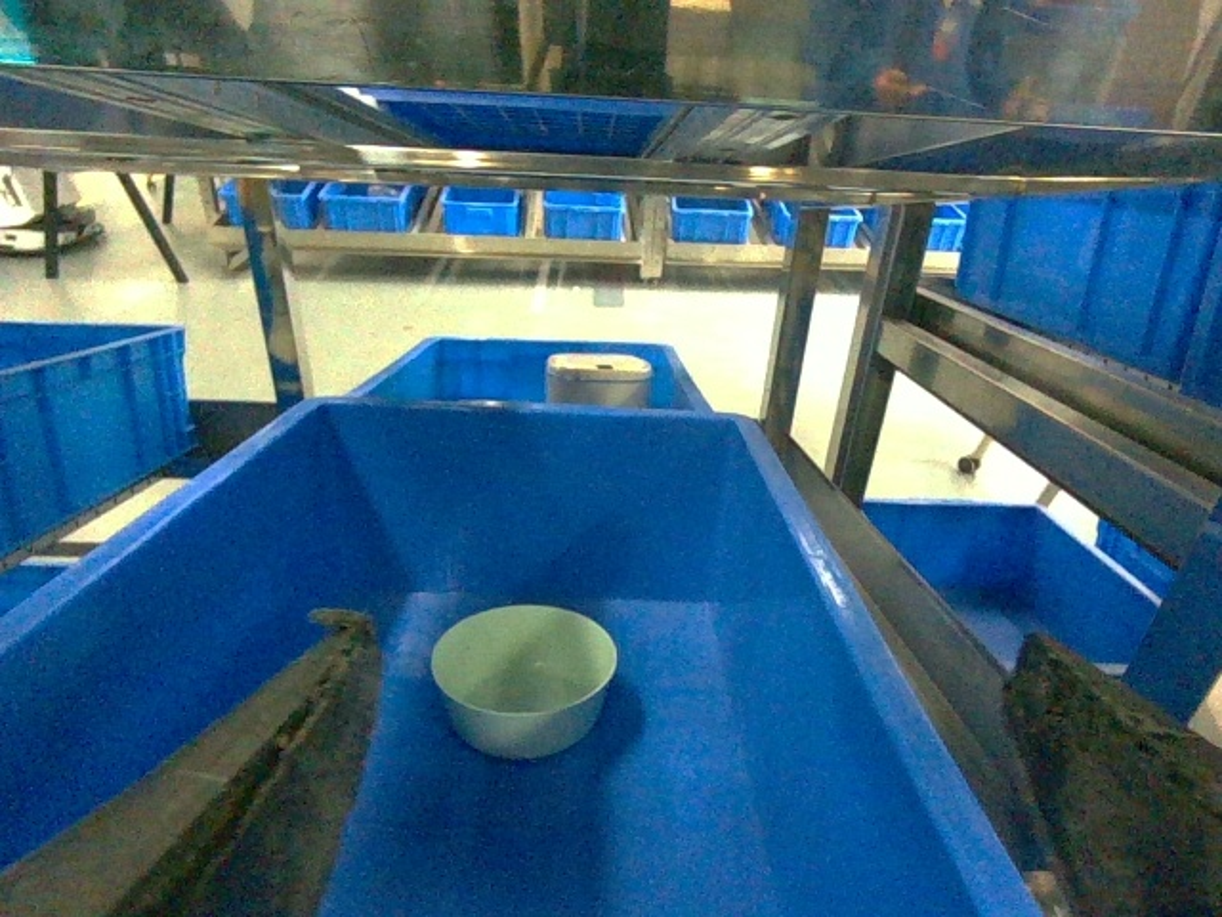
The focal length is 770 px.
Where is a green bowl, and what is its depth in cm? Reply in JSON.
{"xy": [522, 675], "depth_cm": 54.4}
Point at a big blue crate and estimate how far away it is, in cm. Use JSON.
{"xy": [802, 629], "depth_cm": 38.2}
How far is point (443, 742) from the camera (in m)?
0.484
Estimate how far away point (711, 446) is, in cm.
59.9
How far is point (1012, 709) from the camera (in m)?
0.096
